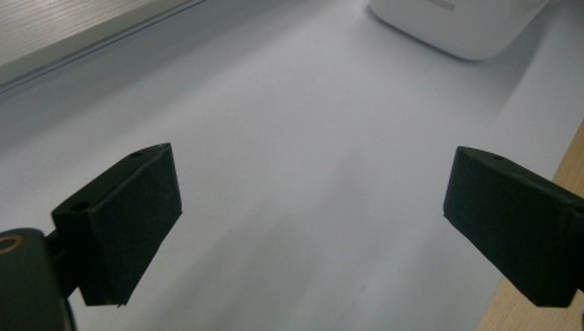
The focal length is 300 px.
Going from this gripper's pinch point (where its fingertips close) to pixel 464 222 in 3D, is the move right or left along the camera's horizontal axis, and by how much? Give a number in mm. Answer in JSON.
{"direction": "right", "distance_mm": 42}

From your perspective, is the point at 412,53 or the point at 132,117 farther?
the point at 412,53

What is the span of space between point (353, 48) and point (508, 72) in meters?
0.115

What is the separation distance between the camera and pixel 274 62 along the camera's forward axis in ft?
0.645

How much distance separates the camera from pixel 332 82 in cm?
19.2

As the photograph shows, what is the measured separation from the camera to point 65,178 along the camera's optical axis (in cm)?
14.3

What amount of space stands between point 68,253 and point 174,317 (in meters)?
0.071

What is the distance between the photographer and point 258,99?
179mm

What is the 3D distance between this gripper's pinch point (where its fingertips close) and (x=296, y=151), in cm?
5.3

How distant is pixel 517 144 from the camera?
18.2 centimetres

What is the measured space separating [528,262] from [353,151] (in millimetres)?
105

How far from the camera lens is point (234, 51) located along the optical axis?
198 mm

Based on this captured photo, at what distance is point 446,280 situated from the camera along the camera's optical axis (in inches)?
5.37

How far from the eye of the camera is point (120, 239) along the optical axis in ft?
0.223

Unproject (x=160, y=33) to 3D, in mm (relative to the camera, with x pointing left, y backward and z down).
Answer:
(88, -200, -89)

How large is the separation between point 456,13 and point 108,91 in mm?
220

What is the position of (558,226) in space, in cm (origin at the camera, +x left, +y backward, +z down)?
(-5.6, -6.3, 1.3)

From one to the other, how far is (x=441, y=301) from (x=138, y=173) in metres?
0.133

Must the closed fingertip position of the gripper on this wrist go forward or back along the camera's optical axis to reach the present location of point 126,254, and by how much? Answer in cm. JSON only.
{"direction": "back", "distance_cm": 4.2}

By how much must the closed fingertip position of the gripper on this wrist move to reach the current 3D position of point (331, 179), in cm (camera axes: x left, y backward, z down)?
(-1.1, -4.5, 0.6)

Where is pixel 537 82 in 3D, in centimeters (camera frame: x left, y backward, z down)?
(-17.6, -21.3, -6.0)

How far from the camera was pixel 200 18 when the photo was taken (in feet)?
0.695

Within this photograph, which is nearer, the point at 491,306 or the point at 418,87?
the point at 491,306

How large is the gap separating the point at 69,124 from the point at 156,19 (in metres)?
0.093

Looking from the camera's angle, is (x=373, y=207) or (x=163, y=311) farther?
(x=373, y=207)

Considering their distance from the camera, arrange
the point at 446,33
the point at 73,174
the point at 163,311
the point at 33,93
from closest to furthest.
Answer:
the point at 163,311 < the point at 73,174 < the point at 33,93 < the point at 446,33

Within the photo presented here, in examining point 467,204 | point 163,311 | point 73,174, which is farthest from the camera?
point 73,174
